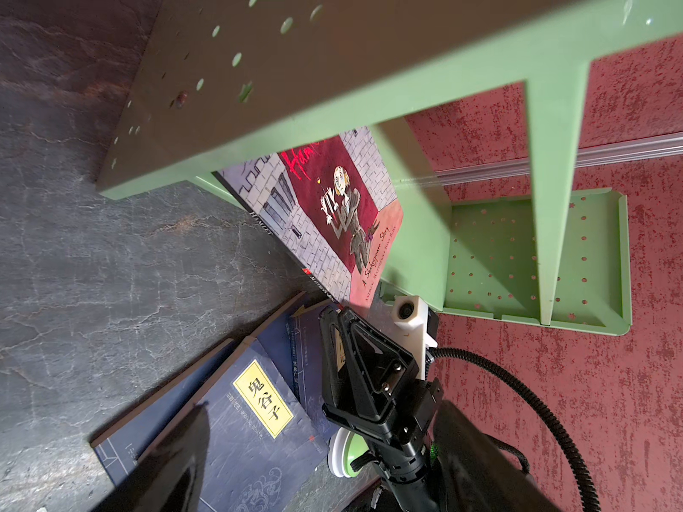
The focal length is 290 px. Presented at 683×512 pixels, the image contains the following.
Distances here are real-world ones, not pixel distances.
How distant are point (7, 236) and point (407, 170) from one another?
0.375m

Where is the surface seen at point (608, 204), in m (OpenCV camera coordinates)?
(0.386, -0.071, 0.444)

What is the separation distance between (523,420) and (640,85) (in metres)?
0.692

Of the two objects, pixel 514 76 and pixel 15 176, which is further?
pixel 15 176

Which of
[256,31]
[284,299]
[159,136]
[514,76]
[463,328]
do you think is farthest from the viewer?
[463,328]

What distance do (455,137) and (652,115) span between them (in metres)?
0.358

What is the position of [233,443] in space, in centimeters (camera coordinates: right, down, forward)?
(-10.8, 17.5, 28.2)

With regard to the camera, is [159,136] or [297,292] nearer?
[159,136]

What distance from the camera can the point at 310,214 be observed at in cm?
20.9

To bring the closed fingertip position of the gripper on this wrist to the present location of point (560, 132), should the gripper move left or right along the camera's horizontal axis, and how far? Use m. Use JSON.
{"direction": "right", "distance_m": 0.063}

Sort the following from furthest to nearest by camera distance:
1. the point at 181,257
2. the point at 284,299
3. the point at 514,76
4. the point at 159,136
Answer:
the point at 284,299
the point at 181,257
the point at 159,136
the point at 514,76

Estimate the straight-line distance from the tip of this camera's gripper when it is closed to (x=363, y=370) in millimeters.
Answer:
137

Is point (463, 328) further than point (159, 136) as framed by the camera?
Yes

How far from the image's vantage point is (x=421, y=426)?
0.751ft

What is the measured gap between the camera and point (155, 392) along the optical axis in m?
0.242

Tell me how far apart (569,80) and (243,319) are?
318 mm

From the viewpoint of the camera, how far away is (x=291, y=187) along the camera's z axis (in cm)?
19.1

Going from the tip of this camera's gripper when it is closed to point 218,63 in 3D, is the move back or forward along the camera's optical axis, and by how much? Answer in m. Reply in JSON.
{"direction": "forward", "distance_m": 0.033}

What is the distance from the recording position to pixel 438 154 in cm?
83.7

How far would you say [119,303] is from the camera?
218mm

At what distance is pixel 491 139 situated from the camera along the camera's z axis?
2.447 ft

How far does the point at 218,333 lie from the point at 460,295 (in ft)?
1.372

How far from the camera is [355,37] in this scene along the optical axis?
78 mm

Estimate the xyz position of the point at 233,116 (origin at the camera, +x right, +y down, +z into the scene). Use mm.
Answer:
(-41, -50, 106)

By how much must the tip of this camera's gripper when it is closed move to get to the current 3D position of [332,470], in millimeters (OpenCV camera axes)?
(-9, 266, 358)

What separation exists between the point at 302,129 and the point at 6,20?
234mm

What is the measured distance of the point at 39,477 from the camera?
0.181 metres
